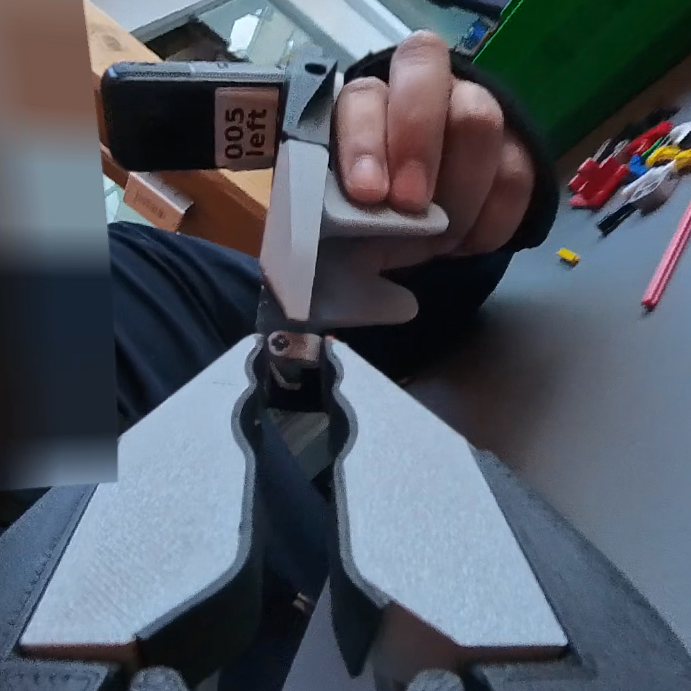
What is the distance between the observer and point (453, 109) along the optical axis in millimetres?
221

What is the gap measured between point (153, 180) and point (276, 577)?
845 millimetres

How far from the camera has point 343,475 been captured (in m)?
0.089

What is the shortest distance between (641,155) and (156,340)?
32.0 centimetres

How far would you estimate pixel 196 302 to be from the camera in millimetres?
423

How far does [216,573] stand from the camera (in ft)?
0.224

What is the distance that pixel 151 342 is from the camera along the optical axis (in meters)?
0.379

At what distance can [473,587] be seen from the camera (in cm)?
7.0

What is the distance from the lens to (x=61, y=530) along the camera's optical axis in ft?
0.238

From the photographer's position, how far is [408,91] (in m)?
0.208

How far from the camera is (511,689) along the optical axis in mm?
58

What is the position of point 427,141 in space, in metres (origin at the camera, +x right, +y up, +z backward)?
(0.028, 0.072, -0.205)

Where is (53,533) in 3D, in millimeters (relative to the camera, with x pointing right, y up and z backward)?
(-43, -27, -72)

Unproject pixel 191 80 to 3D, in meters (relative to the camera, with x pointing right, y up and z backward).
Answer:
(-0.070, 0.115, -0.242)
